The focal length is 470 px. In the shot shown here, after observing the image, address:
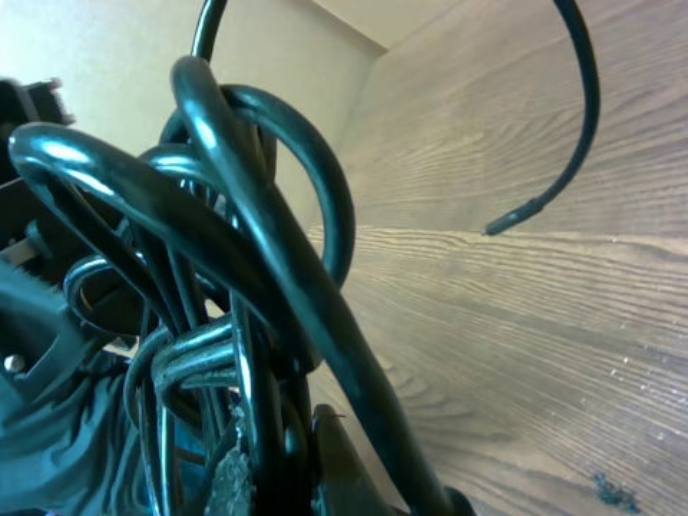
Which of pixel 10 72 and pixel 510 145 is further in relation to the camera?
pixel 10 72

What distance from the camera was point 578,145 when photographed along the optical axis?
39.8cm

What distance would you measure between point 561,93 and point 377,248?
29.8 cm

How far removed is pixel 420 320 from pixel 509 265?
0.12 meters

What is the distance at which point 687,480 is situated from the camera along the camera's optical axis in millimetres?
263

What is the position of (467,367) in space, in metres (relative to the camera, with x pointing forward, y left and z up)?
(0.429, -0.110, -0.098)

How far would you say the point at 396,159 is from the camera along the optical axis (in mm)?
716

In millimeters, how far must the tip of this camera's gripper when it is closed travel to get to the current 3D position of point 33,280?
115

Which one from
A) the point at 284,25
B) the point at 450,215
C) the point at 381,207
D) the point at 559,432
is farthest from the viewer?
the point at 284,25

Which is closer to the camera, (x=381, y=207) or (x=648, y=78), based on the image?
(x=648, y=78)

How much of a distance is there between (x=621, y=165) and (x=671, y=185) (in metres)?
0.05

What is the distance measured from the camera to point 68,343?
150 millimetres

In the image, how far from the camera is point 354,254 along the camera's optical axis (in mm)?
720

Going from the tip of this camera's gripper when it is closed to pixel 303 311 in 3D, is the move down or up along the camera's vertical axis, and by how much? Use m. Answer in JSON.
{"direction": "up", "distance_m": 0.027}

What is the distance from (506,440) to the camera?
0.36 metres

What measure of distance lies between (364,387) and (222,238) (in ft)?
0.10

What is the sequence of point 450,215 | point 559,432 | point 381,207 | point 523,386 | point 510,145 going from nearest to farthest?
point 559,432 → point 523,386 → point 510,145 → point 450,215 → point 381,207

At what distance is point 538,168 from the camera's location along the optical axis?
447mm

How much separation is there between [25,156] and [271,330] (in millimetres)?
46

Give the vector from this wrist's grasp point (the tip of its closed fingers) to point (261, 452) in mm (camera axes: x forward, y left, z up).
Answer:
(-25, 3, 5)

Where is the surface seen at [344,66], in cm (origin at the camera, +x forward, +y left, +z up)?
(98.8, 0.0, 40.6)

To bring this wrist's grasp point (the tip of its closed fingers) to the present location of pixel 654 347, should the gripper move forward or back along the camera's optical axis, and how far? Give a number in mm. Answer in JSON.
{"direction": "forward", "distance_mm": 208}

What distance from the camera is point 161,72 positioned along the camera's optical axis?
84.6 centimetres

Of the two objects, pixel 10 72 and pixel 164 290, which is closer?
pixel 164 290

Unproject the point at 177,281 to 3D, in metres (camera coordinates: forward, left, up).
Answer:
(0.090, 0.033, -0.005)

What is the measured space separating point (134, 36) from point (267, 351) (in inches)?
36.77

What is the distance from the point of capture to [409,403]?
482mm
